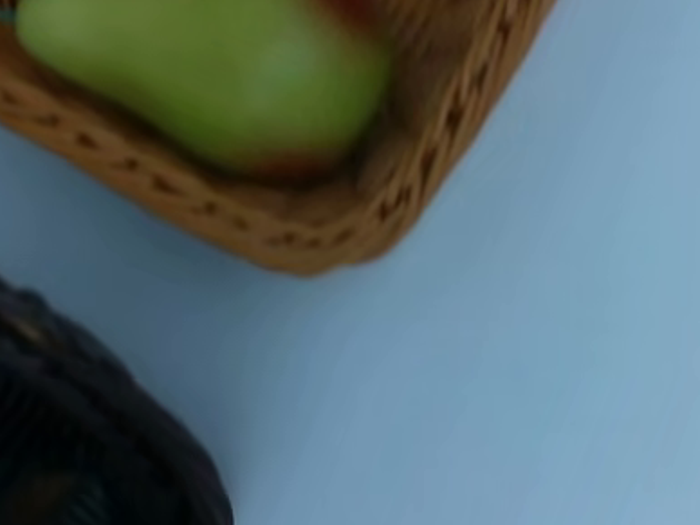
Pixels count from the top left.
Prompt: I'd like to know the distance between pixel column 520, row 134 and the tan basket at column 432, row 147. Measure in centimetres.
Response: It's about 7.1 centimetres.

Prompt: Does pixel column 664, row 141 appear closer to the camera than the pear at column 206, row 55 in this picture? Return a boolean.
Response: False

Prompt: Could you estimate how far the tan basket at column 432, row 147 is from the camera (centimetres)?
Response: I'd say 28.8 centimetres.

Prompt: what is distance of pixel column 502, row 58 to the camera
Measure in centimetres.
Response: Close to 29.8 centimetres.

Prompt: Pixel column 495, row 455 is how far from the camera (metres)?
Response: Roughly 0.345 metres from the viewpoint.

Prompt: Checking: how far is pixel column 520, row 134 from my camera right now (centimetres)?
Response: Estimated at 35.0 centimetres.

